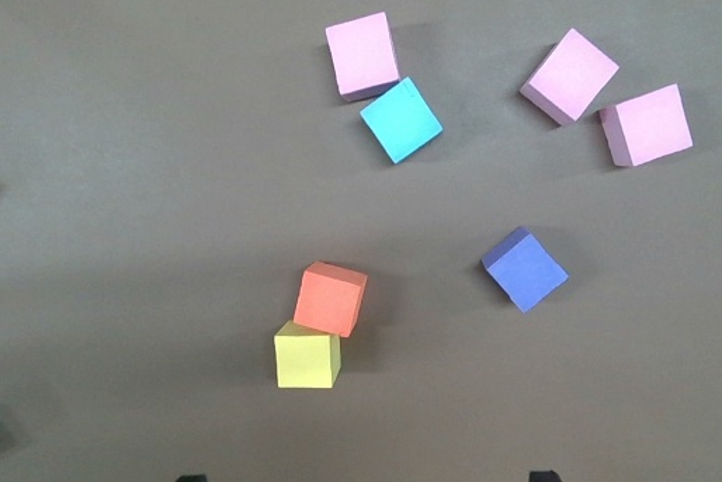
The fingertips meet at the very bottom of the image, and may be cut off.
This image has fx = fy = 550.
Query: Side of the carried block at [520, 266] with respect to the end effector: left or right?
Result: right
Query: Would a 20 centimetres advance of the TCP along its approach vector fall short of the light blue block at [401, 120]?
Result: yes
Query: does the gripper need to shift left to line up with the orange block at [329, 298]
Result: yes
Query: How far is the carried block at [520, 266] in front of your fingers, counting only the direction they point?
Result: roughly 39.3 centimetres
Query: what in-plane offset gets the end effector aligned with the light blue block at [401, 120] in the wrist cam view
Result: 0.9 centimetres right / 17.5 centimetres up
Query: How far must the end effector move forward until its tips are level with the orange block at [329, 298]?
Result: roughly 41.3 centimetres
